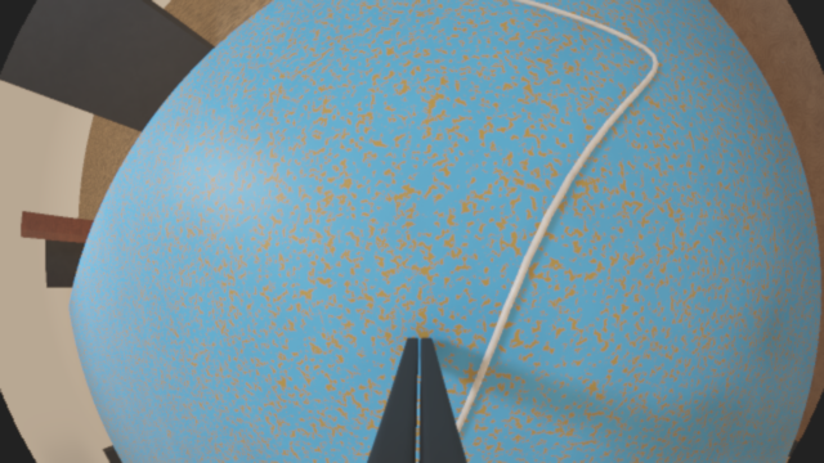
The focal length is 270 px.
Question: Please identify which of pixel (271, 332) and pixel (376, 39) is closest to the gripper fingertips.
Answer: pixel (271, 332)

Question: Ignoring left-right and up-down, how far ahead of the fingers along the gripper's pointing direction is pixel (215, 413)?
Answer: 1.1 centimetres

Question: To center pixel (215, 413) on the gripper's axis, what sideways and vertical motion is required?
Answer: 18.6 centimetres to the left; 11.2 centimetres down

